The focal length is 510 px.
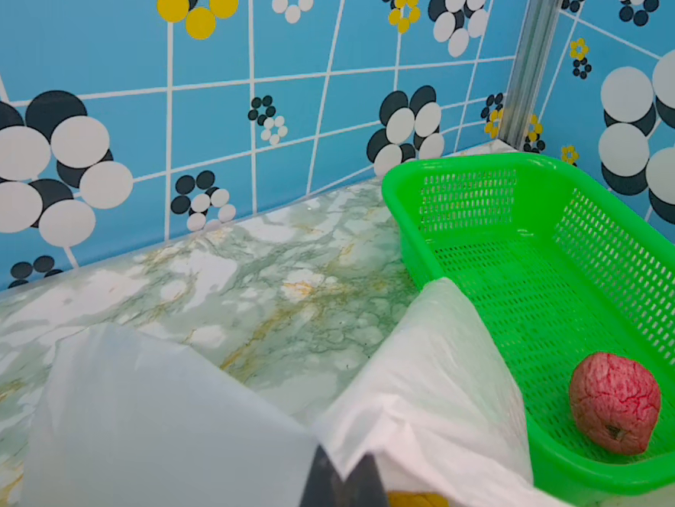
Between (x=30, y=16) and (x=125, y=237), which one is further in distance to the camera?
(x=125, y=237)

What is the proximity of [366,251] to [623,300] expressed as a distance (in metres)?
0.283

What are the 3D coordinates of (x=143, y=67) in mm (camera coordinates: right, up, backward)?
(-203, 186, -520)

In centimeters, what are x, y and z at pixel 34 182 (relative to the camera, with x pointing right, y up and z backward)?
(-31.1, 7.2, -52.4)

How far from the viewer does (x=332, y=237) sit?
2.113 ft

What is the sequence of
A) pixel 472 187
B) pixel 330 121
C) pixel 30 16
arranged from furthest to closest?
1. pixel 330 121
2. pixel 472 187
3. pixel 30 16

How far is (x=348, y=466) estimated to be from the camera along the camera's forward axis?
93 mm

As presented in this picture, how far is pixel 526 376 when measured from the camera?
1.679 ft

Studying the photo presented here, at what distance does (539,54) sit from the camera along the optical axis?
81.1 centimetres

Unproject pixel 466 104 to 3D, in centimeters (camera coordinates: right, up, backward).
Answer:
(21.5, 23.6, -82.6)

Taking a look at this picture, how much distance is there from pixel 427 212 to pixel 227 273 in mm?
250

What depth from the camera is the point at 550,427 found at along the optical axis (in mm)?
475

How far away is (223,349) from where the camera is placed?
50.8 centimetres

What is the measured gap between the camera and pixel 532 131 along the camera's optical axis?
0.891 meters

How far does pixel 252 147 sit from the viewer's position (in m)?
0.647

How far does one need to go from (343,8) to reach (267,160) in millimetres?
206

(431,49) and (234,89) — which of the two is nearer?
(234,89)

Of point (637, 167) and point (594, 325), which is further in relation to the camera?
point (637, 167)

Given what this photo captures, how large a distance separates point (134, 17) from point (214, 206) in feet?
0.792

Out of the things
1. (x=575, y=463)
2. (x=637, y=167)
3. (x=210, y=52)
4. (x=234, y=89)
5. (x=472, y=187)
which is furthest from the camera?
(x=637, y=167)

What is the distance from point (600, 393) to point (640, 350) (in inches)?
5.89

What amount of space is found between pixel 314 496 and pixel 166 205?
0.584 meters

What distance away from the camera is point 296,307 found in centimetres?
55.4
